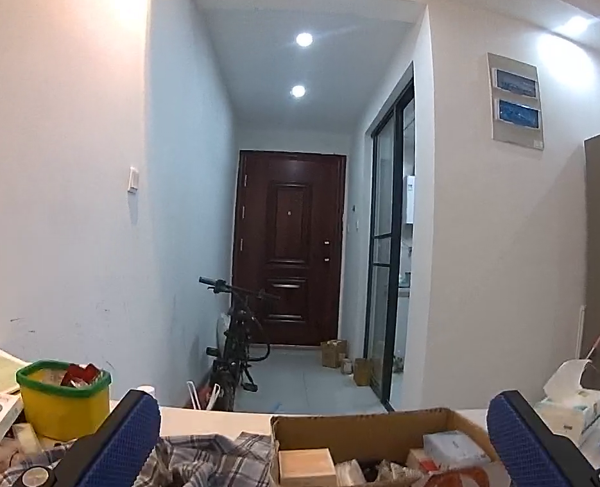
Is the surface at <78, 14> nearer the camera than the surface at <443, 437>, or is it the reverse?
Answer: The surface at <443, 437>.
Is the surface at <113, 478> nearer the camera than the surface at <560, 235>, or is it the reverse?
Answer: The surface at <113, 478>.
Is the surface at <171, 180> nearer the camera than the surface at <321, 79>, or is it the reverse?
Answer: The surface at <171, 180>.
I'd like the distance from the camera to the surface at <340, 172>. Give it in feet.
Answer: Approx. 14.5 feet.
